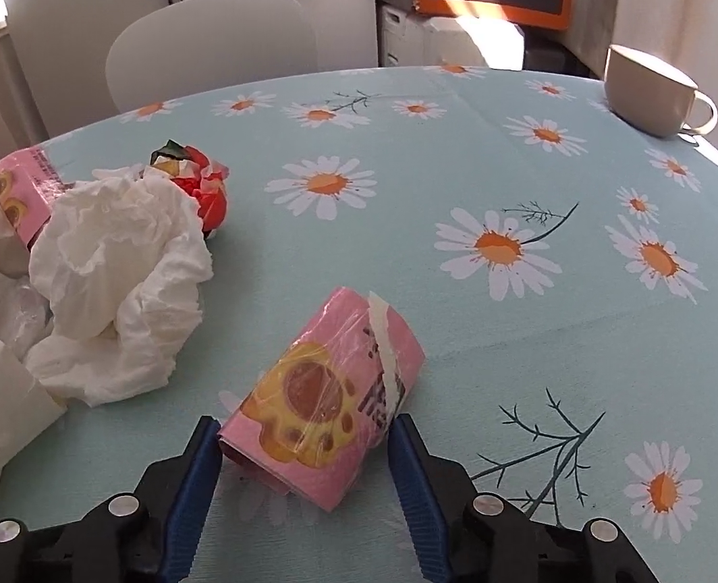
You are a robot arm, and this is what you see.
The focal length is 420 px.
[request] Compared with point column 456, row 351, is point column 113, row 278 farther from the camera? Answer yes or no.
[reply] no
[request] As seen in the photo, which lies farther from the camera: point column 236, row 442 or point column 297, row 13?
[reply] point column 297, row 13
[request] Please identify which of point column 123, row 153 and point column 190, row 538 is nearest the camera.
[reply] point column 190, row 538
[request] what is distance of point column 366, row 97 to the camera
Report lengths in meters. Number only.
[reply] 0.317
